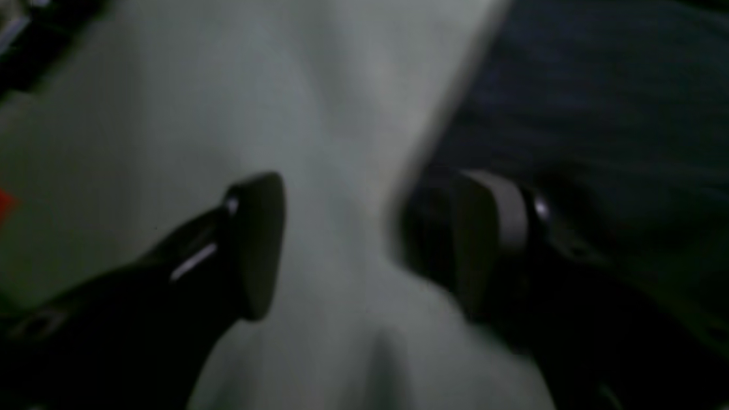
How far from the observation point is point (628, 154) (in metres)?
0.188

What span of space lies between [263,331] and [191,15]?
23.3cm

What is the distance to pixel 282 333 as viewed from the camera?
6.88 inches

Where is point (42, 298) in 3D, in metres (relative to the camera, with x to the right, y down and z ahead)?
(-0.176, 0.051, 0.193)

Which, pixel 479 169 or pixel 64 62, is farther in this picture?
pixel 64 62

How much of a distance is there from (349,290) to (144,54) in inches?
8.76

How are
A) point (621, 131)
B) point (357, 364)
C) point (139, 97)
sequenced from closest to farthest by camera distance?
1. point (357, 364)
2. point (621, 131)
3. point (139, 97)

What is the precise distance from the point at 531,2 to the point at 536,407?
9.42 inches

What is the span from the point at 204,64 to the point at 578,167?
0.796ft

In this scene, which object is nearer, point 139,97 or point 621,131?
point 621,131

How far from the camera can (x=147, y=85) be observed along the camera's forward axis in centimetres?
24.4

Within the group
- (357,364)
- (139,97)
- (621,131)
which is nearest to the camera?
(357,364)

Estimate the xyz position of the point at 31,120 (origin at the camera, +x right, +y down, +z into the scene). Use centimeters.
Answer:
(-22.4, -5.7, 24.3)

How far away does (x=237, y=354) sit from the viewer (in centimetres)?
17.3

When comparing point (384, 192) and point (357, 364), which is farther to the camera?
point (384, 192)

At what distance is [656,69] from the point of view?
0.204 m

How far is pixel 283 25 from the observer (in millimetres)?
251

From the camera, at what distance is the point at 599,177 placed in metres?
0.185

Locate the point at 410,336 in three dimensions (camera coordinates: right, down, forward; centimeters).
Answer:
(2.2, 6.4, 16.8)

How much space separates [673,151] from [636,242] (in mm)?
58

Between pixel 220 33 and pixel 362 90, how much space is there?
116 mm

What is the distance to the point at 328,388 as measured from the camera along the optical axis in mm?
164

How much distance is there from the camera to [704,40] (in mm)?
208
